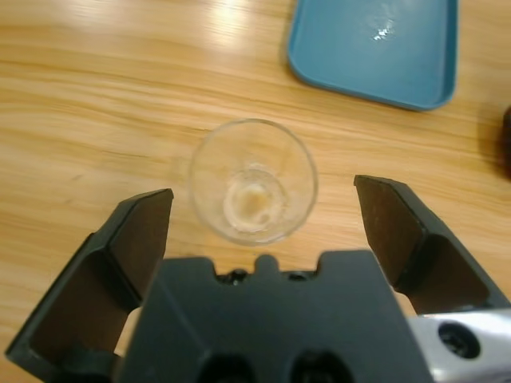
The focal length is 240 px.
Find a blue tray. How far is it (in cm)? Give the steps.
Location: (384, 51)
Endpoints: (288, 55), (456, 55)
Size in the image = 456 - 288 = 168 px
Physical size ≈ 17.4 cm
Distance = focal length × physical size / size in the image = 240 × 17.4 / 168 = 24.9 cm
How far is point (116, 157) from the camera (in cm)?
21.3
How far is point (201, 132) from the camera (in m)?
0.221
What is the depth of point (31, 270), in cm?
19.5
